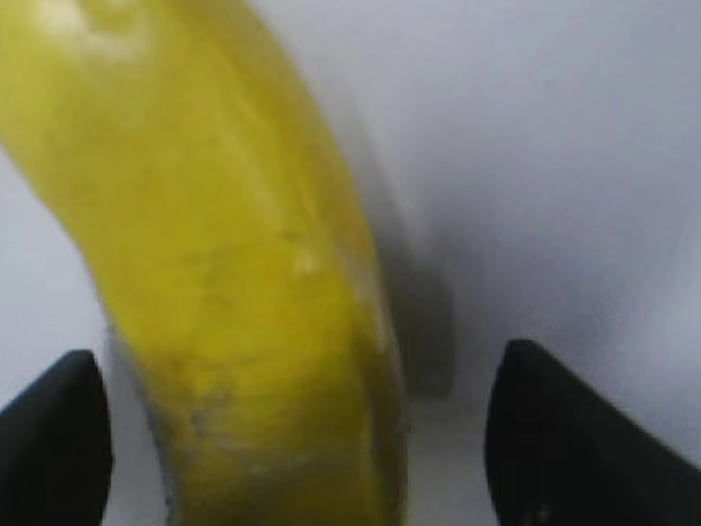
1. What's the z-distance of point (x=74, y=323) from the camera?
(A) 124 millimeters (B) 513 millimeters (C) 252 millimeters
A
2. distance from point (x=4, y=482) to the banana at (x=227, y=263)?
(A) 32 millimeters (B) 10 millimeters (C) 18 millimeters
A
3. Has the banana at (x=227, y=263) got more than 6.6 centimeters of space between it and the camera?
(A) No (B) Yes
B
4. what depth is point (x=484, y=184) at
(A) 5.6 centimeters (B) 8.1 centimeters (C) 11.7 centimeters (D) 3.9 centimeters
C
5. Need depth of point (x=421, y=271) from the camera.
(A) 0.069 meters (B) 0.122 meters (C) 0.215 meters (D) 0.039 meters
B
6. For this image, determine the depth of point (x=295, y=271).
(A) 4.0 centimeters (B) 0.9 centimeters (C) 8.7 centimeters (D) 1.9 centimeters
C
